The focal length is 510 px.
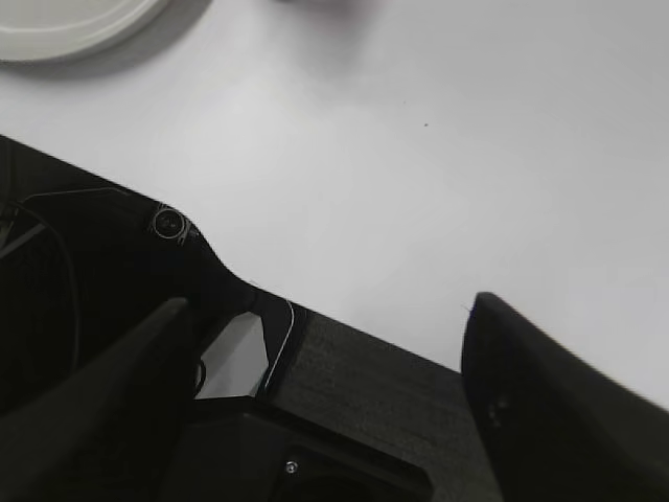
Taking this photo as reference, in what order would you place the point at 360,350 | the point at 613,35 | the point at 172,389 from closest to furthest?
the point at 172,389 < the point at 613,35 < the point at 360,350

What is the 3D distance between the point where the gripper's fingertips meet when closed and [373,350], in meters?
1.344

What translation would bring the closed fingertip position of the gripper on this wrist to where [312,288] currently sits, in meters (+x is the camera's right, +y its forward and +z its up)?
(-0.013, 0.169, -0.006)

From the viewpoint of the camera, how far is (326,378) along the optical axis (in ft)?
4.735

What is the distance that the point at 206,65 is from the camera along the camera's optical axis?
0.946 feet

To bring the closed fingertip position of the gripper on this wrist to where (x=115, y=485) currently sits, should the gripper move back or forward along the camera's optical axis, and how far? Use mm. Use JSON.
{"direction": "back", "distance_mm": 41}

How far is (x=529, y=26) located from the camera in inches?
10.52

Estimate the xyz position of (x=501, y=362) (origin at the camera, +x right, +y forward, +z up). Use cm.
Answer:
(3.1, 9.8, -2.5)

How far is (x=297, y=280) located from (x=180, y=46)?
0.145 metres

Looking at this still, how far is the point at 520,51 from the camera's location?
26.8cm

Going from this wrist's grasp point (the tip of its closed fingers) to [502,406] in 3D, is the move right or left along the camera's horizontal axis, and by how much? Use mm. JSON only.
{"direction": "right", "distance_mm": 33}

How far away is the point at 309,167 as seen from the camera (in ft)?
0.946

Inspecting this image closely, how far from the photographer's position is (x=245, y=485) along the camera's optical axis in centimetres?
29.4

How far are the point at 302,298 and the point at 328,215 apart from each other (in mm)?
49

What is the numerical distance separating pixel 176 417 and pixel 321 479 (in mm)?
207

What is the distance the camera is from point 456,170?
0.911 feet

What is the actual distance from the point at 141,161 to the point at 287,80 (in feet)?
0.321

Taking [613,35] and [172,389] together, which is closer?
[172,389]

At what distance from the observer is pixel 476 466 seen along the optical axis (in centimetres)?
142.0

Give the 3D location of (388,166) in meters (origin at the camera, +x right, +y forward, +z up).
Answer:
(0.028, 0.282, 0.036)

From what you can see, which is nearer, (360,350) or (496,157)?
(496,157)

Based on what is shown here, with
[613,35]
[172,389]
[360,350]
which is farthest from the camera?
[360,350]

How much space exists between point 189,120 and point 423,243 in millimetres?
150

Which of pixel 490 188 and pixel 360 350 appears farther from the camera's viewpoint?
pixel 360 350

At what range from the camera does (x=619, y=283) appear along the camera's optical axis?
0.893ft

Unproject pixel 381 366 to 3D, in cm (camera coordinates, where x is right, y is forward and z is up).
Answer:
(12.3, 142.7, -37.4)

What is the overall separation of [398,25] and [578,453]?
0.246m
